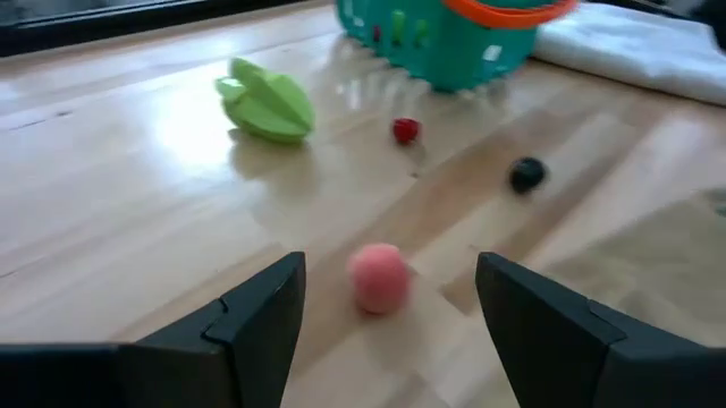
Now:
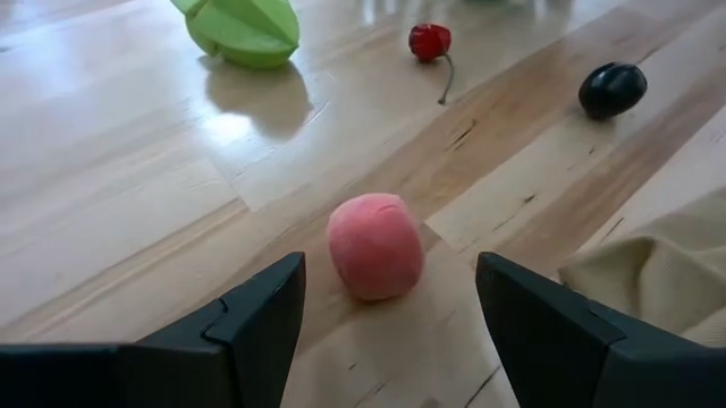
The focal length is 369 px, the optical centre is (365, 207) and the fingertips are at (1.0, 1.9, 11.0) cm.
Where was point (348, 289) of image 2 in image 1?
[358, 308]
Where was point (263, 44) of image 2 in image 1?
[286, 127]
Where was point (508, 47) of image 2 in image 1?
[461, 133]
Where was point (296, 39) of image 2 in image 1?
[312, 125]
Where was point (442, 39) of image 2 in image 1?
[414, 129]
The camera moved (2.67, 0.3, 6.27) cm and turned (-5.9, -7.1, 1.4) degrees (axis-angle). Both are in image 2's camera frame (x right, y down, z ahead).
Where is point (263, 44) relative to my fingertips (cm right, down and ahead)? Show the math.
Match in image 1: (286, 127)
Lens distortion: small
With the camera's turn undone = (286, 127) rotated by (5.9, 7.1, -1.4) degrees = (329, 90)
Disparity in x = 329 - 263 = 66 px
Pixels from centre = 329 - 365 = -36 px
Depth = (focal length * move right - pixels from centre * move ahead) / disparity = (369 * 2.67 - (-36) * 6.27) / 66 = (985.23 - (-225.72)) / 66 = 1210.95 / 66 = 18.3 cm
Right of the camera = (x - centre x) * depth / focal length = (263 - 365) * 18.3 / 369 = -5.1 cm
Down from the camera = (y - centre y) * depth / focal length = (44 - 207) * 18.3 / 369 = -8.1 cm
From the fingertips = (right, down, depth) - fingertips = (-5.1, -8.1, 18.3) - (1.0, 1.9, 11.0) = (-6.1, -10.0, 7.3) cm
Between the fingers? no
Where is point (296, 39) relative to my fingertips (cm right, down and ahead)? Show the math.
Match in image 1: (312, 125)
Lens distortion: small
With the camera's turn undone = (312, 125) rotated by (5.9, 7.1, -1.4) degrees = (355, 86)
Disparity in x = 355 - 296 = 59 px
Pixels from centre = 355 - 365 = -10 px
Depth = (focal length * move right - pixels from centre * move ahead) / disparity = (369 * 2.67 - (-10) * 6.27) / 59 = (985.23 - (-62.7)) / 59 = 1047.93 / 59 = 17.8 cm
Right of the camera = (x - centre x) * depth / focal length = (296 - 365) * 17.8 / 369 = -3.3 cm
Down from the camera = (y - centre y) * depth / focal length = (39 - 207) * 17.8 / 369 = -8.1 cm
From the fingertips = (right, down, depth) - fingertips = (-3.3, -8.1, 17.8) - (1.0, 1.9, 11.0) = (-4.3, -10.0, 6.8) cm
Between the fingers? no
